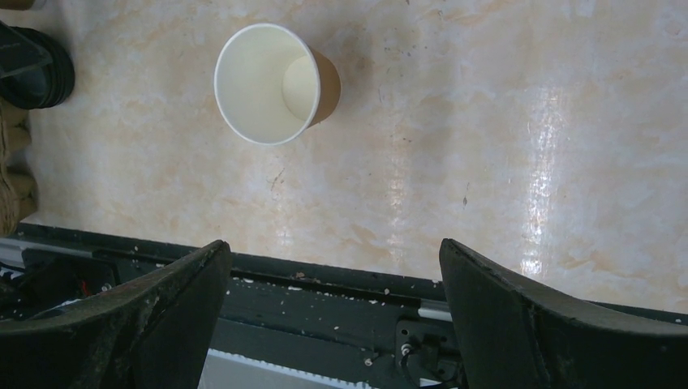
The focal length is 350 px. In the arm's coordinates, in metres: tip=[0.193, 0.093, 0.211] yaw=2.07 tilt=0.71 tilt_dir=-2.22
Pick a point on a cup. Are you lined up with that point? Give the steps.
Cup: pixel (278, 85)
Spot straight below the gripper: (408, 172)
Gap right in the image ≈ -0.132 m
Gap up in the image ≈ 0.082 m
Image right, in the arm's axes = (cos(yaw), sin(yaw)) = (cos(2.07), sin(2.07)) = (-0.479, 0.878)
Image up, in the arm's axes = (-sin(yaw), cos(yaw)) = (-0.878, -0.479)
Move = gap right × image right + gap up × image up = -0.132 × (-0.479, 0.878) + 0.082 × (-0.878, -0.479) = (-0.009, -0.155) m
New position = tip + move = (0.193, 0.093) + (-0.009, -0.155) = (0.184, -0.062) m
Distance to move = √((-0.009)² + (-0.155)²) = 0.155 m
Lined up (within 0.02 m)? 0.155 ≥ 0.02, so no
